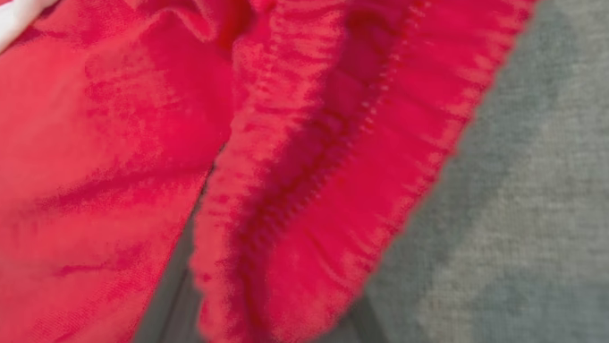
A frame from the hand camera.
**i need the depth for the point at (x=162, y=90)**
About 3.6in from the camera.

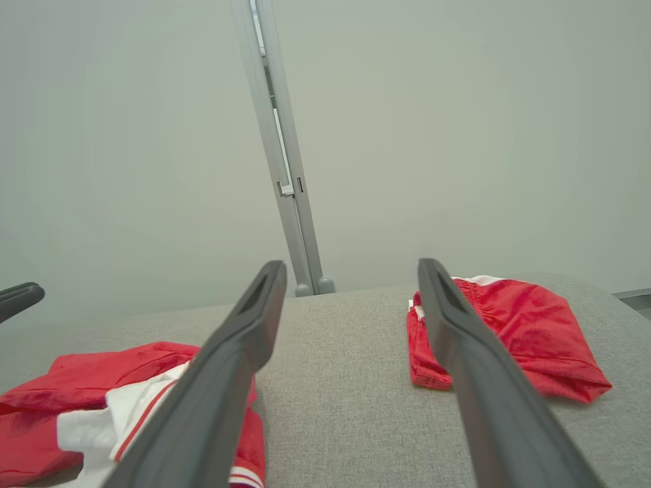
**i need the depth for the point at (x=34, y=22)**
About 25.3in from the camera.

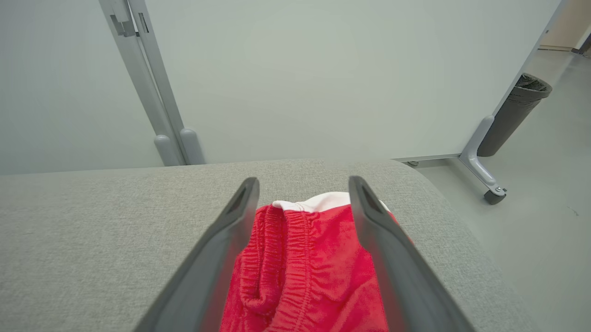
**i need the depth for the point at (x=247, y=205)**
About 3.6in from the camera.

